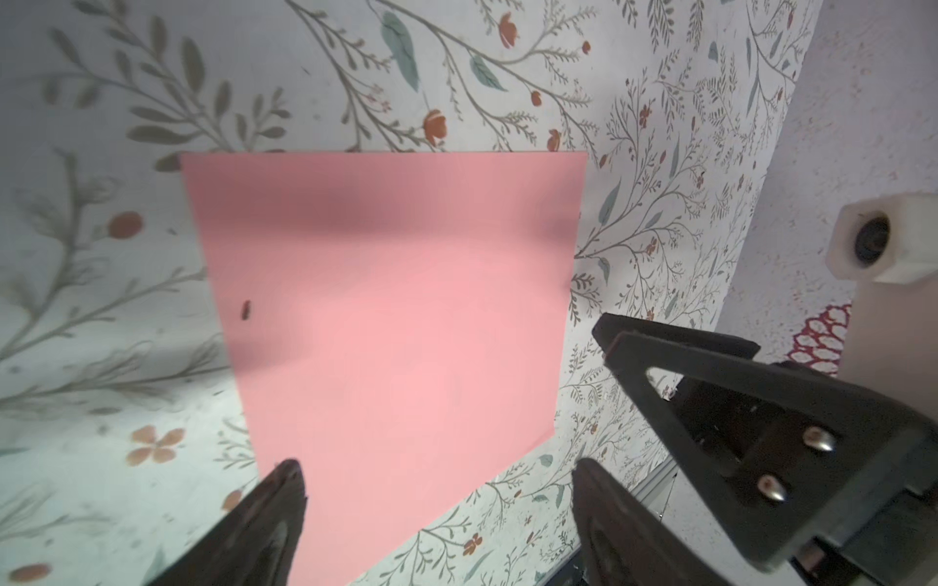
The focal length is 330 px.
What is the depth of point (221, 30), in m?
0.09
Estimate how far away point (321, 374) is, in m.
0.13
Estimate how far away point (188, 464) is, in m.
0.11
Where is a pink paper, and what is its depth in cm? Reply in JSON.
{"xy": [398, 263], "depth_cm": 14.0}
